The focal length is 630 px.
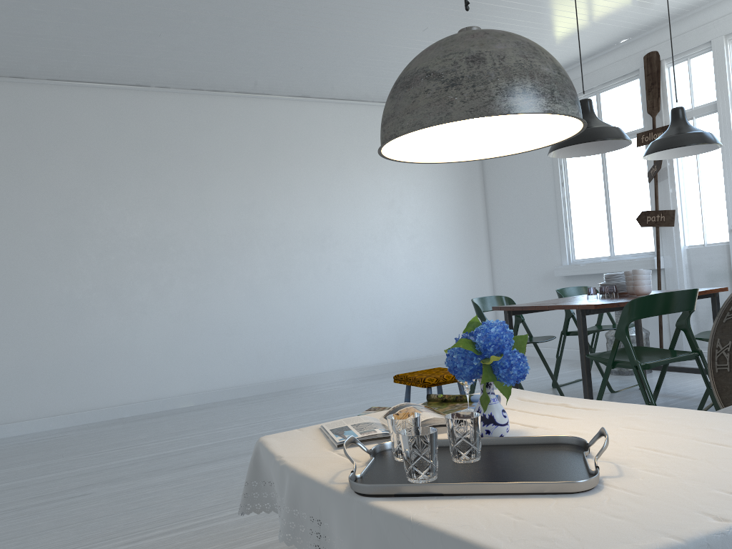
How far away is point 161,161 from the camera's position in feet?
23.8

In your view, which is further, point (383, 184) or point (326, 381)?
point (383, 184)

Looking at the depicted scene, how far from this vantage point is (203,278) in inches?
292

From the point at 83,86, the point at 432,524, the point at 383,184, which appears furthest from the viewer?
the point at 383,184

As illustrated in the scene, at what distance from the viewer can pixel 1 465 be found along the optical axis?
5206 mm

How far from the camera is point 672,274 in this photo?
685 cm

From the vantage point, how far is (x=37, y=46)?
587cm

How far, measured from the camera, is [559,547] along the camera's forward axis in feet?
3.62

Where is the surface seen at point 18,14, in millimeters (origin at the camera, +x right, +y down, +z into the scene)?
(-2857, -2229, 5207)

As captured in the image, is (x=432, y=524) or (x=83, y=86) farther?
(x=83, y=86)

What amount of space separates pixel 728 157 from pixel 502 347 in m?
5.63

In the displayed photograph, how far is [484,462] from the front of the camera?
1.62m

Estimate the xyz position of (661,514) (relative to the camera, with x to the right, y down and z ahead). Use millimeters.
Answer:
(566, 437, 1213)

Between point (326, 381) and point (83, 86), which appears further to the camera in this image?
point (326, 381)

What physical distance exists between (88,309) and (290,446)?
555 cm

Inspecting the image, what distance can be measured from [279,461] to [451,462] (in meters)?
0.53

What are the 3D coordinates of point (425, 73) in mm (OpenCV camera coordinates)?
(157, -559, 1666)

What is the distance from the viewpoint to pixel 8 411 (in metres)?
6.43

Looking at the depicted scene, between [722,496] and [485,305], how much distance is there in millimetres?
4683

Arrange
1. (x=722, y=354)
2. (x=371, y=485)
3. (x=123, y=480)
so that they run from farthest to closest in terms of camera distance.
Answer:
(x=123, y=480) > (x=722, y=354) > (x=371, y=485)

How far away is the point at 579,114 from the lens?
1.71 m

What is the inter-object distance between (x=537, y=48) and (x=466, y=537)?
1238 mm

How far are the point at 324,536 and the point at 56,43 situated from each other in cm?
578
